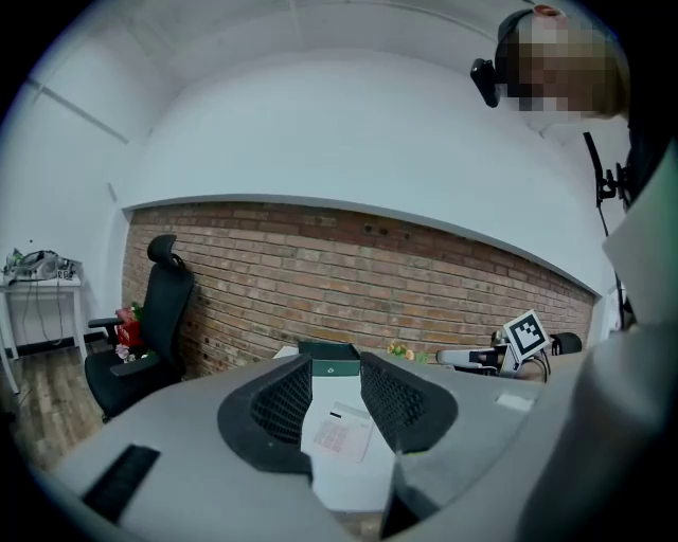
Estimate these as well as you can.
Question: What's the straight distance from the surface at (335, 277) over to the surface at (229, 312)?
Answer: Around 62.6 cm

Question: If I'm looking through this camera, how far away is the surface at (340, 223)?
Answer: Around 76.7 cm

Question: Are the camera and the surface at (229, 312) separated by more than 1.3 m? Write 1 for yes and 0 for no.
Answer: 0

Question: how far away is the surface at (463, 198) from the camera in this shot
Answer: Around 59.0 cm

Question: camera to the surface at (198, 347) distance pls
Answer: Around 77.3 cm

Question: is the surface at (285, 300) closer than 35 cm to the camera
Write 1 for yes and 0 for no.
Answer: 0

